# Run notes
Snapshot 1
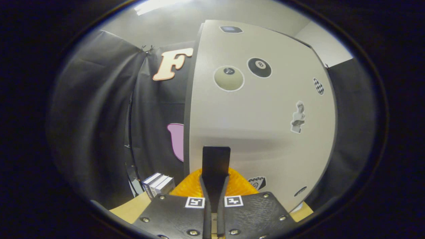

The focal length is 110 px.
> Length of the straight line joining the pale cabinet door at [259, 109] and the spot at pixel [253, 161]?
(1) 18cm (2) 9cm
2
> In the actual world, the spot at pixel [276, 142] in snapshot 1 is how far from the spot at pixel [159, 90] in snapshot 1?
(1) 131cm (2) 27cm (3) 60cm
3
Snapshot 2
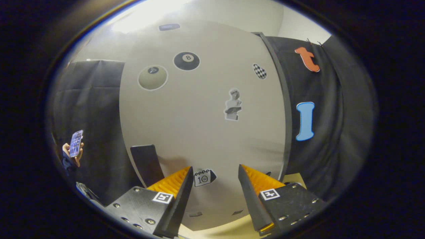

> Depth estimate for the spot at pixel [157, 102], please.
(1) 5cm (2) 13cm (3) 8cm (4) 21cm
2
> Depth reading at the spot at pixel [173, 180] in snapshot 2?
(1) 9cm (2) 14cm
1
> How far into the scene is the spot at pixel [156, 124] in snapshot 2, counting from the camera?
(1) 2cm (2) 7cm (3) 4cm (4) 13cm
4
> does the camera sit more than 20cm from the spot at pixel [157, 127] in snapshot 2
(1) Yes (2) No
2
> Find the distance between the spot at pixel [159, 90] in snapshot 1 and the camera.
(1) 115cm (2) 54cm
2
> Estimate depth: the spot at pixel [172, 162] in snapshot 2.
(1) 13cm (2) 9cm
1
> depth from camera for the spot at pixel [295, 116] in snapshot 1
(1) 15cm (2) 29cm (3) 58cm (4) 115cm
1
